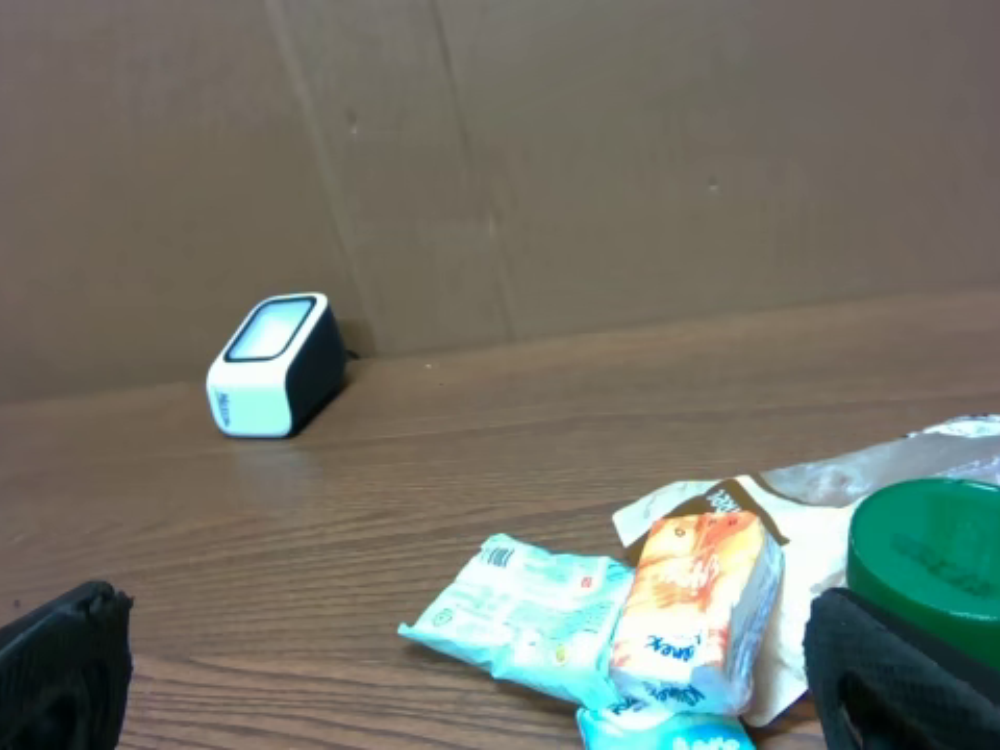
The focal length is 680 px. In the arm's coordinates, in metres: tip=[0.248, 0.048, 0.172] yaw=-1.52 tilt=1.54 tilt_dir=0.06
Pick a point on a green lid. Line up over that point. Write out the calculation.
Green lid: at (969, 559)
Where the gripper would land: below the picture
Gap right in the picture ≈ 0.130 m
Gap up in the picture ≈ 0.092 m
Picture right, in the arm's axes = (cos(yaw), sin(yaw)) = (cos(-1.52), sin(-1.52)) = (0.051, -0.999)
Picture up, in the arm's axes = (-sin(yaw), cos(yaw)) = (0.999, 0.051)
Move = gap right × picture right + gap up × picture up = 0.130 × (0.051, -0.999) + 0.092 × (0.999, 0.051) = (0.099, -0.125) m
Target = tip + move = (0.248, 0.048) + (0.099, -0.125) = (0.347, -0.077) m
Length of the move = √(0.099² + (-0.125)²) = 0.159 m
Lined up before the move (within 0.02 m)? 0.159 ≥ 0.02, so no
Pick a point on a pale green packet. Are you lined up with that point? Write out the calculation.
Pale green packet: at (523, 615)
Where the gripper would land: below the picture
Gap right in the picture ≈ -0.020 m
Gap up in the picture ≈ 0.158 m
Picture right, in the arm's axes = (cos(yaw), sin(yaw)) = (cos(-1.52), sin(-1.52)) = (0.051, -0.999)
Picture up, in the arm's axes = (-sin(yaw), cos(yaw)) = (0.999, 0.051)
Move = gap right × picture right + gap up × picture up = -0.020 × (0.051, -0.999) + 0.158 × (0.999, 0.051) = (0.157, 0.028) m
Target = tip + move = (0.248, 0.048) + (0.157, 0.028) = (0.405, 0.076) m
Length of the move = √(0.157² + 0.028²) = 0.159 m
Lined up (within 0.02 m)? 0.159 ≥ 0.02, so no
